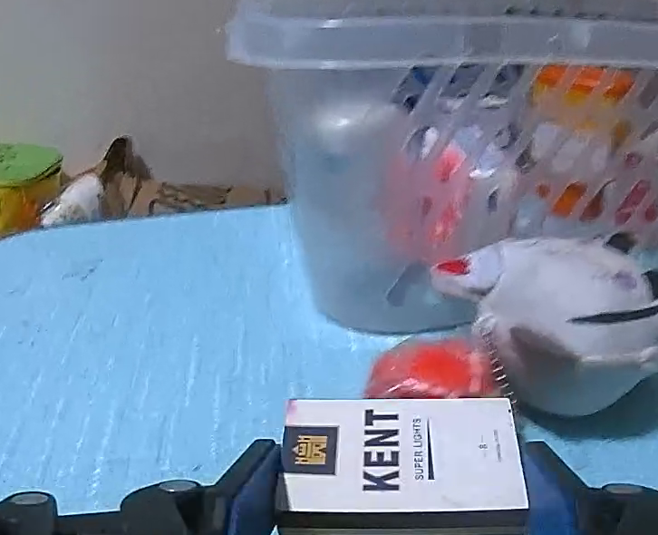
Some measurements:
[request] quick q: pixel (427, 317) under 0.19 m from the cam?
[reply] No.
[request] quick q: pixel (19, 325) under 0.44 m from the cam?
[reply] Yes.
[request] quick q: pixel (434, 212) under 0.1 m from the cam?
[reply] No.
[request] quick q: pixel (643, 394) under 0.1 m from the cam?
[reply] No.
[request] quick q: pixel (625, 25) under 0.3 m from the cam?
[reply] Yes.
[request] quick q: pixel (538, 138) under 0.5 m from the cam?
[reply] Yes.
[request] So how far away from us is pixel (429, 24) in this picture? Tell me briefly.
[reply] The camera is 0.203 m from pixel (429, 24).
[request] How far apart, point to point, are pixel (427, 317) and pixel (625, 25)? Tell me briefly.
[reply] ~0.140 m
